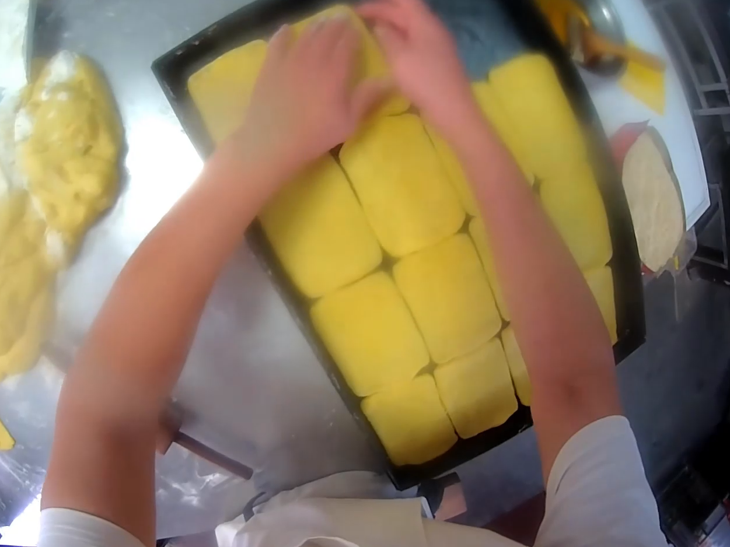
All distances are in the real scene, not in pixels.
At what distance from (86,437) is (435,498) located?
74.4cm

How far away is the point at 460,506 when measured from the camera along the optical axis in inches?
28.88

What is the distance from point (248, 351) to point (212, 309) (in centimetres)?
6.6

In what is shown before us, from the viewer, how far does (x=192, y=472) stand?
0.42 meters

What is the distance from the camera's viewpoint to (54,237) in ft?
0.95

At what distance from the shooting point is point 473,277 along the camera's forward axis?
383 millimetres

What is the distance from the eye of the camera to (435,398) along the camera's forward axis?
0.42 metres

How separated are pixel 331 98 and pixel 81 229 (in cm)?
30.7

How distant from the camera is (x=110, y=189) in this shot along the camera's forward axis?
307 mm

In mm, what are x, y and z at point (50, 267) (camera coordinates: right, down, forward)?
(-367, -9, 304)

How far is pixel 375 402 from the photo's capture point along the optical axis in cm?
40.7

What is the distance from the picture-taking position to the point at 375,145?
1.120ft

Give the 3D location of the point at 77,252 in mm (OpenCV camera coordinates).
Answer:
(-332, -27, 320)

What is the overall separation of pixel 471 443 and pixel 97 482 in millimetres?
428

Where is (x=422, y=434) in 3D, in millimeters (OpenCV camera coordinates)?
(80, 203, 423)

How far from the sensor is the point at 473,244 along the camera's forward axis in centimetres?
37.9
